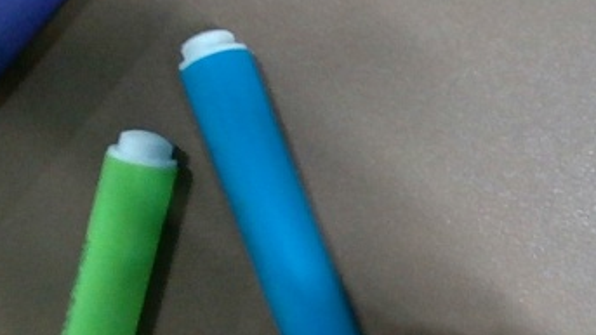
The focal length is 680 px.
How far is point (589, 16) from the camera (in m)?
0.146
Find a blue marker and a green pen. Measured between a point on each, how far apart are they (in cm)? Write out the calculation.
Blue marker: pixel (282, 245), depth ≈ 13.6 cm
Green pen: pixel (117, 280), depth ≈ 13.6 cm
Gap across the image ≈ 3.4 cm
Depth gap = 13.6 - 13.6 = 0.0 cm
Straight-line distance = sqrt(gap across the image^2 + depth gap^2) = sqrt(3.4^2 + 0.0^2) = 3.4 cm
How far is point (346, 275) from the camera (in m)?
0.148
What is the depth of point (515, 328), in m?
0.147
